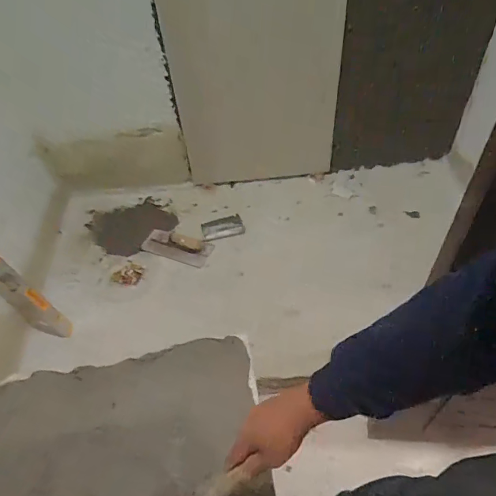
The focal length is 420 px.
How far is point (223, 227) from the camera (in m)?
1.716
